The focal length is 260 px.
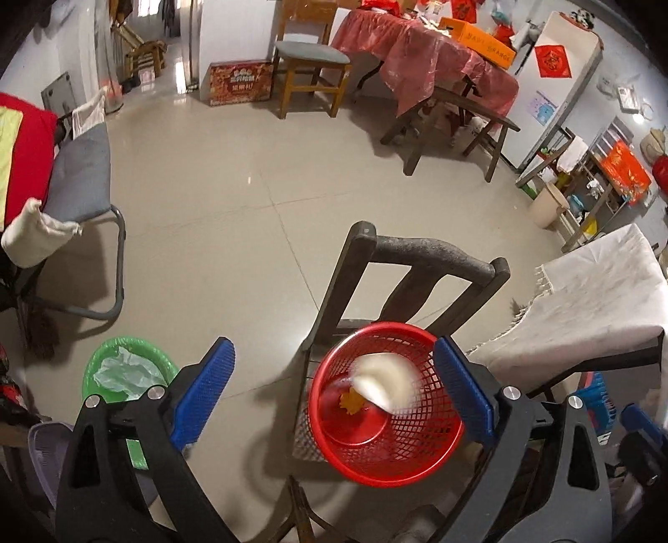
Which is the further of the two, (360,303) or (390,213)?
(390,213)

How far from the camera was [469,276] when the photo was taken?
1.076 feet

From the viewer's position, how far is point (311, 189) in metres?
1.039

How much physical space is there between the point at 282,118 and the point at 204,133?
0.464m

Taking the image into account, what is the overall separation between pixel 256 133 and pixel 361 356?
1.248 m

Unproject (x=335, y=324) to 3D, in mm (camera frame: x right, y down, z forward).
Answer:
(0, 89, 403)

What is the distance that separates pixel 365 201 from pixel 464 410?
1.059 m

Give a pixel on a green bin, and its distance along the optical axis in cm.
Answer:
[125,368], 34.7 cm

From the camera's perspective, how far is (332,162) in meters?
1.173

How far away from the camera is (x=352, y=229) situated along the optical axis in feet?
0.978

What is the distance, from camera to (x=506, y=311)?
964 millimetres

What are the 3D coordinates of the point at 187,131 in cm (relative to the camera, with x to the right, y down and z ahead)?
(-80.4, -74.6, 109.5)

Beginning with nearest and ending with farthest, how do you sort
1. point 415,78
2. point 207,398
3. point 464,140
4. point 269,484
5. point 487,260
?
1. point 207,398
2. point 269,484
3. point 415,78
4. point 487,260
5. point 464,140

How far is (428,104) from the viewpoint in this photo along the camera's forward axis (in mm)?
1117

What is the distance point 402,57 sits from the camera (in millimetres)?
912

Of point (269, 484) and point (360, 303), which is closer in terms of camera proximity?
point (269, 484)

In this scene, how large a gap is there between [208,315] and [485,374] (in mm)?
737

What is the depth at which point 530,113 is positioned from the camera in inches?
58.29
